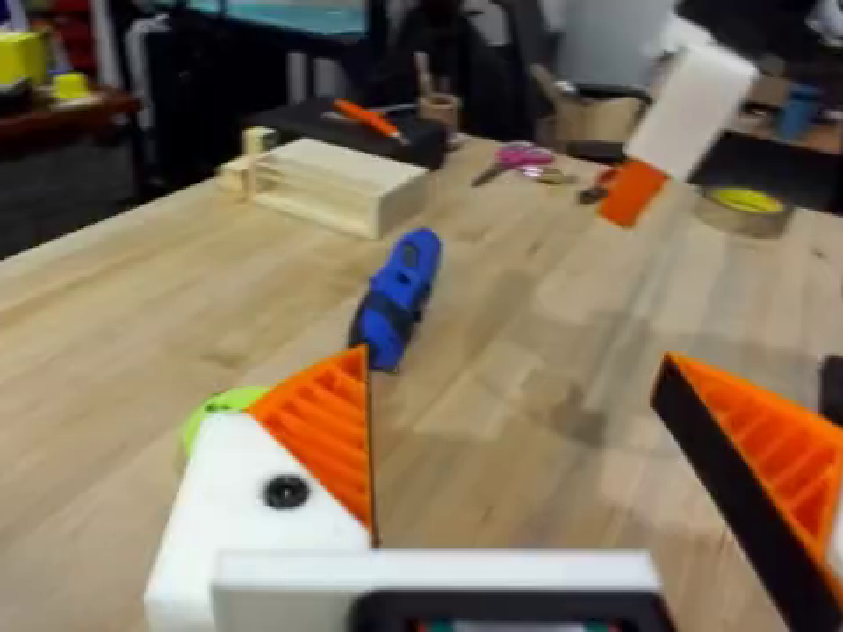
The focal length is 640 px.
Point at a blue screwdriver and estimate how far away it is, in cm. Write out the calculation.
Position in the image: (396, 301)
Edge pixels: (369, 286), (423, 308)
Apparent size = sqrt((423 - 369)^2 + (308 - 286)^2) = 58 px
Real size ≈ 5.0 cm
Depth = focal length * real size / apparent size = 640 * 5.0 / 58 = 55.2 cm
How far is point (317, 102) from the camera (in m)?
0.938
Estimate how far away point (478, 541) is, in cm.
37.6
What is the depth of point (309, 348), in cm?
53.0
